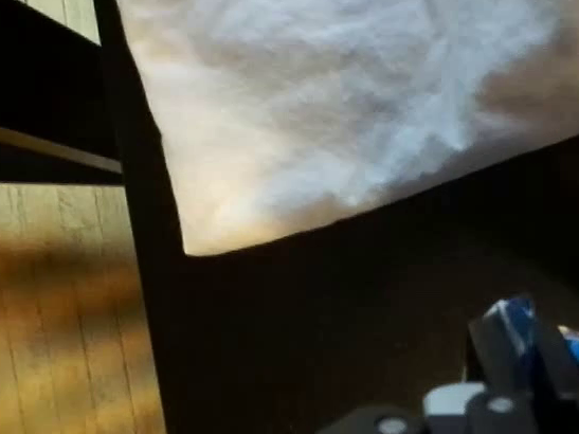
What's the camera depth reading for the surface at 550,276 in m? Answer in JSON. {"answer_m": 0.365}
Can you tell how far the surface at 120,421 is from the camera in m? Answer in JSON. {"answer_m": 1.217}
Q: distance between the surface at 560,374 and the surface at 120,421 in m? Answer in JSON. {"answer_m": 1.161}
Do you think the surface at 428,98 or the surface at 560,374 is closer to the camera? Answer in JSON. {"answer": "surface at 560,374"}
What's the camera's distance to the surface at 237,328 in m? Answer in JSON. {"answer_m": 0.408}
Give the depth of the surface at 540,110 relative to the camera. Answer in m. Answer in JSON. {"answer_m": 0.358}
